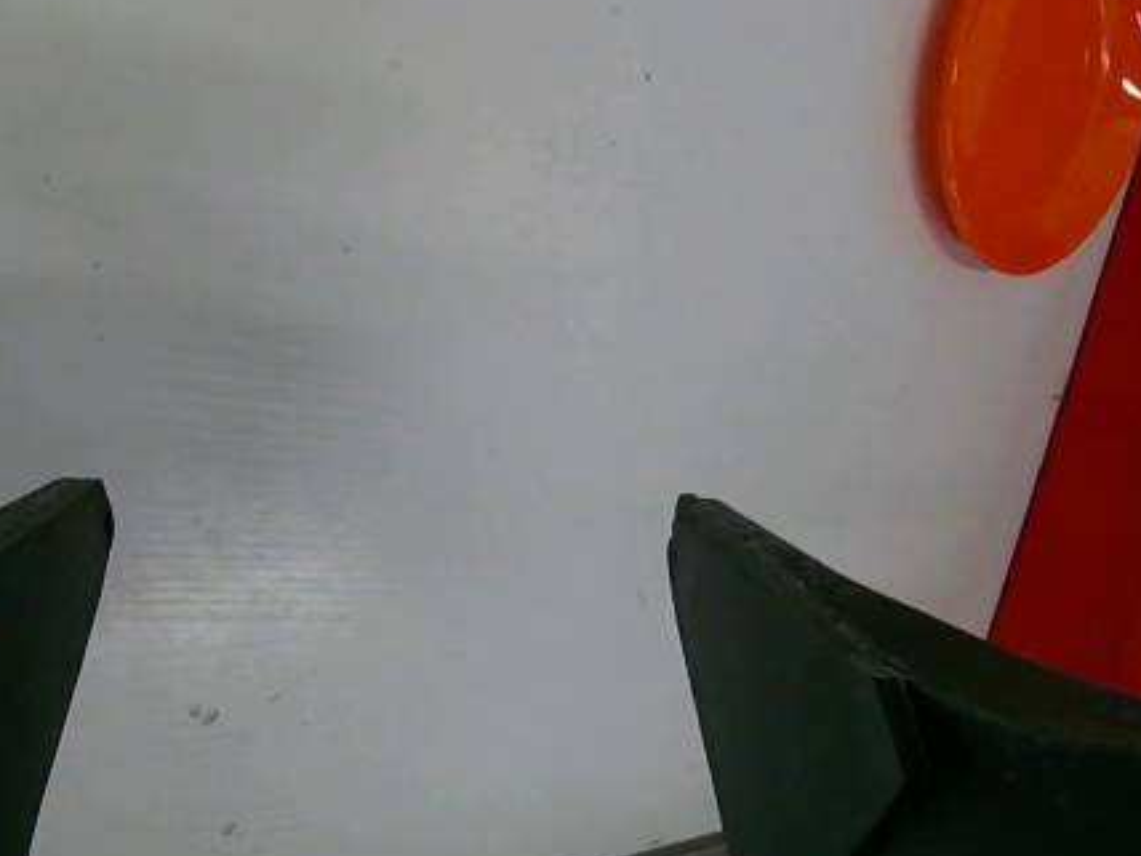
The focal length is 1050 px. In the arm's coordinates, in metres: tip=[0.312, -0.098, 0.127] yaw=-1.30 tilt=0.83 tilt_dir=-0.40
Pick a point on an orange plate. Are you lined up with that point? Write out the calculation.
Orange plate: pixel (1054, 49)
Going straight down, the gripper lands at: (120, 353)
Error right in the image ≈ 0.372 m
Error up in the image ≈ 0.079 m
Image right, in the arm's axes = (cos(yaw), sin(yaw)) = (cos(-1.30), sin(-1.30)) = (0.267, -0.964)
Image up, in the arm's axes = (-sin(yaw), cos(yaw)) = (0.964, 0.267)
Move = error right · image right + error up · image up = 0.372 · (0.267, -0.964) + 0.079 · (0.964, 0.267) = (0.175, -0.338) m
New position = tip + move = (0.312, -0.098) + (0.175, -0.338) = (0.487, -0.436) m
Distance to move = √(0.175² + (-0.338)²) = 0.381 m
Lined up (within 0.02 m)? 0.381 ≥ 0.02, so no
